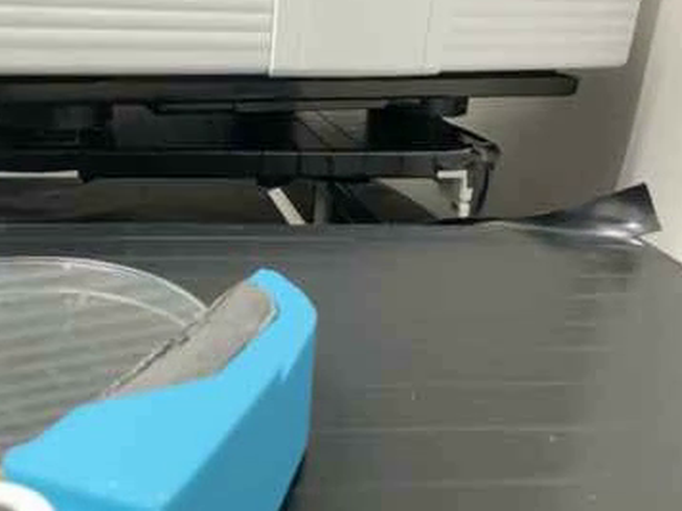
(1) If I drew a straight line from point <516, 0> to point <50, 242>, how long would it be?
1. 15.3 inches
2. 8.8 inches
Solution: 2. 8.8 inches
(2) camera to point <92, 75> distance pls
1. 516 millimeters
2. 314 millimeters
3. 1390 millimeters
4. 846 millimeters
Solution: 2. 314 millimeters
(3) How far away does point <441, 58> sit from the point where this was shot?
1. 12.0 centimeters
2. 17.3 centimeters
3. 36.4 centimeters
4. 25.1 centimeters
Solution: 3. 36.4 centimeters
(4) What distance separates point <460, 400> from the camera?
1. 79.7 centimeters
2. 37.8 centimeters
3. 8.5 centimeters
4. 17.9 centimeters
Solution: 4. 17.9 centimeters
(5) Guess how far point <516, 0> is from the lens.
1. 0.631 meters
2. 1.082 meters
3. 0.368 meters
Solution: 3. 0.368 meters
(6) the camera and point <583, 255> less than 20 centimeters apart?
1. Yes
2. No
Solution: 2. No
